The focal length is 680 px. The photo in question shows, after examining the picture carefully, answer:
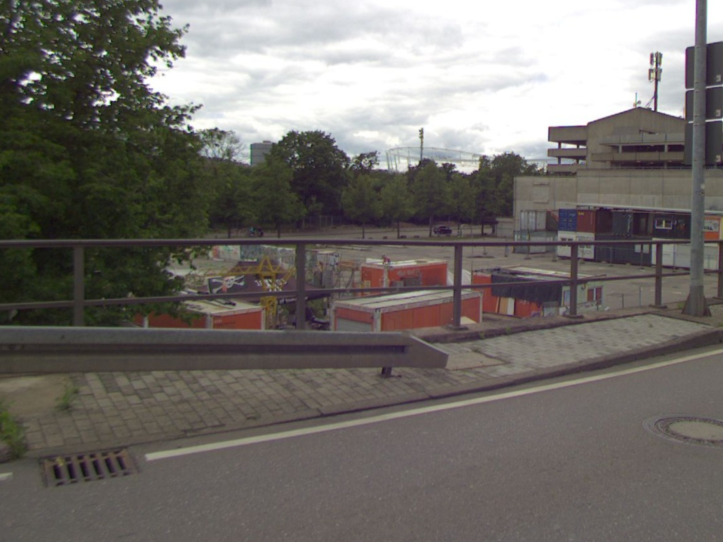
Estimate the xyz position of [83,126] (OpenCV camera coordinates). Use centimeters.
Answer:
(-684, -351, 1743)

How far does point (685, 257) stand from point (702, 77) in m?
66.7

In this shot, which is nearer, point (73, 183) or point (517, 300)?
point (73, 183)

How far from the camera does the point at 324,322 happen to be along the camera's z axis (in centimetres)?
3391

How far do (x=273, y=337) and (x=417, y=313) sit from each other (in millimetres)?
6100

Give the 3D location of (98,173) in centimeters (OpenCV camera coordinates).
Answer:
(-593, -217, 1601)

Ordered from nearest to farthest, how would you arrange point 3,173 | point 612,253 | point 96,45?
1. point 3,173
2. point 96,45
3. point 612,253

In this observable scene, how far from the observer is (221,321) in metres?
25.6

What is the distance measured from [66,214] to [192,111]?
154 inches

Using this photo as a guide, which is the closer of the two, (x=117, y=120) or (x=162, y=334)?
(x=117, y=120)

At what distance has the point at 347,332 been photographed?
24895 mm

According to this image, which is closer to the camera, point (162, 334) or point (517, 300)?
point (162, 334)

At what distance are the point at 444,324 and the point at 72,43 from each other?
50.5 feet

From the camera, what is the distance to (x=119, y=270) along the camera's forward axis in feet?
51.8

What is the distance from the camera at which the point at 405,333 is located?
80.5 ft

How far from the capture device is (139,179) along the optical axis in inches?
618

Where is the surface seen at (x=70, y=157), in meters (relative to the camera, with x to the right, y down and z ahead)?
(-7.60, -2.93, 18.58)

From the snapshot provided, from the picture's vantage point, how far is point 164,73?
59.7ft

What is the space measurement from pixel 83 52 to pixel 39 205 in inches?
169

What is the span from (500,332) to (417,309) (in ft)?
37.9

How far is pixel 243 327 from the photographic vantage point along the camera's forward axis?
26359mm

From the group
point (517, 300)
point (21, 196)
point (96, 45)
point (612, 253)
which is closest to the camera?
point (21, 196)

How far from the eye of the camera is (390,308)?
23.9 metres
